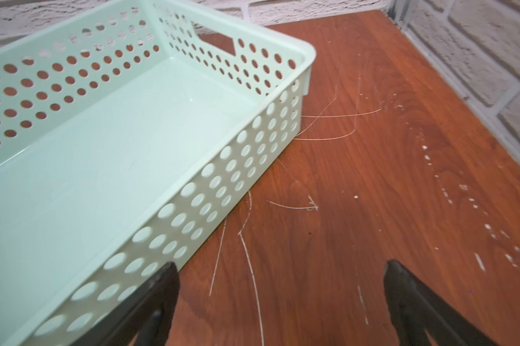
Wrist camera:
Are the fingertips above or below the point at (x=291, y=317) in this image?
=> The fingertips appear above the point at (x=291, y=317) in the image.
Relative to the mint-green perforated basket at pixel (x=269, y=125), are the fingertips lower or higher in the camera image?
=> In the camera image, the fingertips appear lower than the mint-green perforated basket at pixel (x=269, y=125).
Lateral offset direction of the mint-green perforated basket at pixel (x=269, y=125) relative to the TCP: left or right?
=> My answer: left.
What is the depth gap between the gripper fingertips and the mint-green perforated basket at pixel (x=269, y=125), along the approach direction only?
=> 3.5 in along the approach axis.
